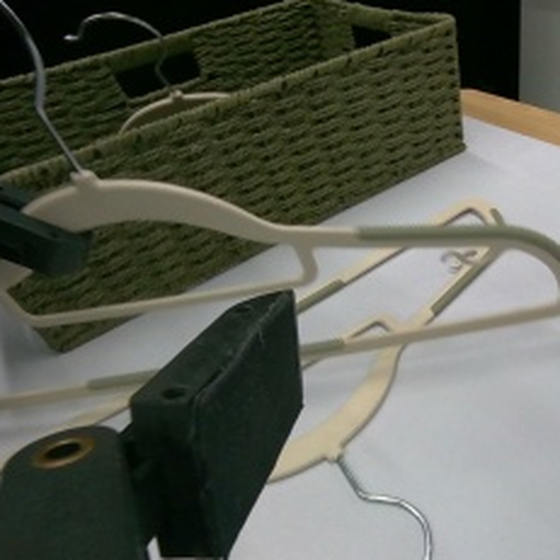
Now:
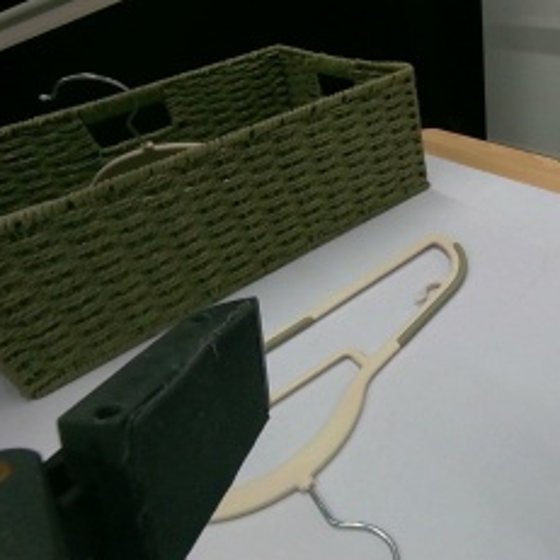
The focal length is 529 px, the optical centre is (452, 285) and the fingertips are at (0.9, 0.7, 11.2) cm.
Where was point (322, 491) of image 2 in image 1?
[351, 462]
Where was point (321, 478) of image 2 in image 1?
[349, 448]
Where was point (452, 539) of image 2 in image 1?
[486, 519]
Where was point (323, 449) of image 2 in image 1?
[353, 418]
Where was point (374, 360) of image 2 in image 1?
[406, 327]
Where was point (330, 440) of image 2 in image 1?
[361, 408]
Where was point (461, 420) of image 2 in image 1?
[497, 395]
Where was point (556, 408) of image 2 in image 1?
out of view
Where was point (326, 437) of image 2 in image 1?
[356, 405]
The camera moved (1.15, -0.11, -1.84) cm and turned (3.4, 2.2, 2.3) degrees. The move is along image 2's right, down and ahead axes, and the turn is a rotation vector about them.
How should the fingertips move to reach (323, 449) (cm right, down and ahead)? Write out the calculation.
Match in image 1: (353, 418)
Lens distortion: small
With the camera's turn undone = (353, 418) rotated by (-3.4, -2.2, -2.3) degrees = (336, 458)
Disparity in x = 336 − 323 = 13 px
Pixels from centre = 336 − 452 = -116 px
Depth = (focal length × move right − pixels from centre × move ahead) ÷ disparity = (529 × 1.15 − (-116) × (-1.84)) ÷ 13 = (608.35 − 213.44) ÷ 13 = 394.91 ÷ 13 = 30.4 cm
Right of the camera = (x − centre x) × depth ÷ focal length = (323 − 452) × 30.4 ÷ 529 = -7.4 cm
Down from the camera = (y − centre y) × depth ÷ focal length = (449 − 285) × 30.4 ÷ 529 = 9.4 cm
Offset = (right, down, depth) − fingertips = (-7.4, 9.4, 30.4) − (0.9, 0.7, 11.2) = (-8.3, 8.7, 19.2) cm
Is that point where the fingertips would close? no
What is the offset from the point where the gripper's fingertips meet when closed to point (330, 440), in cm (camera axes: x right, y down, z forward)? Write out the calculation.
Match in image 1: (361, 408)
Lens distortion: small
With the camera's turn undone = (361, 408) rotated by (-3.4, -2.2, -2.3) degrees = (344, 447)
Disparity in x = 344 − 330 = 14 px
Pixels from centre = 344 − 452 = -108 px
Depth = (focal length × move right − pixels from centre × move ahead) ÷ disparity = (529 × 1.15 − (-108) × (-1.84)) ÷ 14 = (608.35 − 198.72) ÷ 14 = 409.63 ÷ 14 = 29.3 cm
Right of the camera = (x − centre x) × depth ÷ focal length = (330 − 452) × 29.3 ÷ 529 = -6.8 cm
Down from the camera = (y − centre y) × depth ÷ focal length = (440 − 285) × 29.3 ÷ 529 = 8.6 cm
Offset = (right, down, depth) − fingertips = (-6.8, 8.6, 29.3) − (0.9, 0.7, 11.2) = (-7.7, 7.9, 18.1) cm
Is that point where the fingertips would close? no
